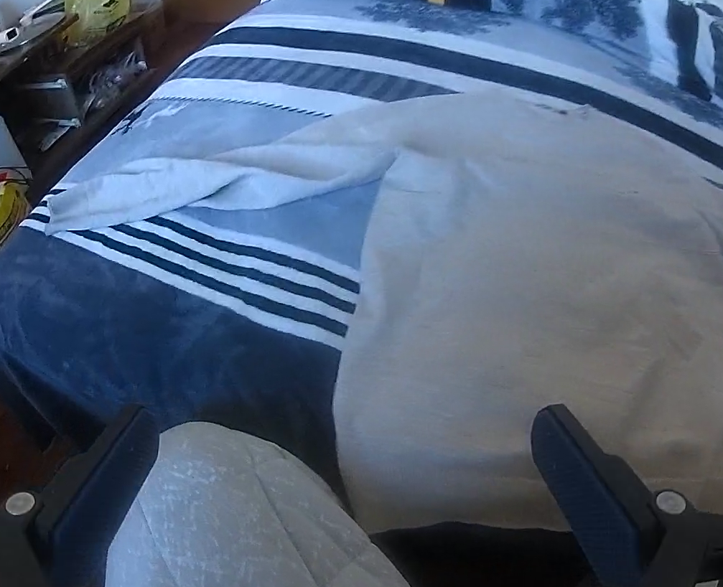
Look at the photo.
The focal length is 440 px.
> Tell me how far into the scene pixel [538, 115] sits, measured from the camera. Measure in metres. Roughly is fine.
roughly 0.60 metres
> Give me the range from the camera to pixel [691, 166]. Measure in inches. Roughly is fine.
roughly 22 inches
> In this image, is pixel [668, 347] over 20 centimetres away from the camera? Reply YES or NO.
YES
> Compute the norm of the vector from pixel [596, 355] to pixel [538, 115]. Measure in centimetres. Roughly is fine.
roughly 41 centimetres
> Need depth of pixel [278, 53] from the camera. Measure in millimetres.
roughly 736 millimetres
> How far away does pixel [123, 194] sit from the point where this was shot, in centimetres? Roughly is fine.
roughly 48 centimetres
